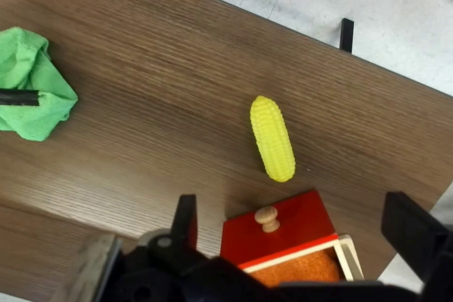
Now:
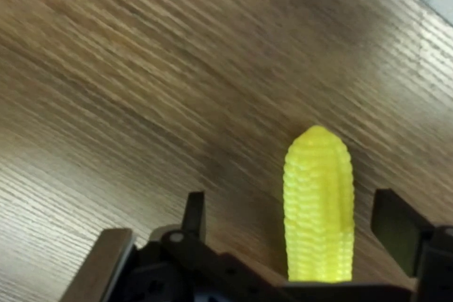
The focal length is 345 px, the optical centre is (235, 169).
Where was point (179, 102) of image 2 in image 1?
[197, 97]
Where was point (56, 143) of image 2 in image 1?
[145, 128]
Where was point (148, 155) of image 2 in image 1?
[188, 125]
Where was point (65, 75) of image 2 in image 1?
[145, 96]
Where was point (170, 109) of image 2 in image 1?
[194, 102]
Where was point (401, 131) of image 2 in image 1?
[303, 89]
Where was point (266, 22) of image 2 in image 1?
[228, 54]
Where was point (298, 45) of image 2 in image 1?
[245, 61]
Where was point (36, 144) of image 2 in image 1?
[136, 131]
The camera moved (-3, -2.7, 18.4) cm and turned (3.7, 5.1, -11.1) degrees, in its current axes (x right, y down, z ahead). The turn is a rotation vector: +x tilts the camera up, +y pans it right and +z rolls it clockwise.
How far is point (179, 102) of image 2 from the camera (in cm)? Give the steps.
Match in image 1: (197, 97)
Lens distortion: small
Corrected for the turn = (197, 97) rotated by (-3.7, -5.1, 11.1) degrees = (179, 110)
Shift in y = 110 - 102 = 8 px, too small to triangulate
Depth: about 15.8 cm
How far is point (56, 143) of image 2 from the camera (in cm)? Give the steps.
Match in image 1: (145, 128)
Lens distortion: small
Corrected for the turn = (145, 128) rotated by (-3.7, -5.1, 11.1) degrees = (120, 130)
Shift in x = 120 - 56 = 64 px
Pixels from centre = 120 - 235 = -115 px
Depth = (focal length * move right - pixels from centre * move ahead) / shift = (345 * (-3) - (-115) * 18.4) / 64 = (-1035 - (-2116)) / 64 = 1081 / 64 = 16.9 cm
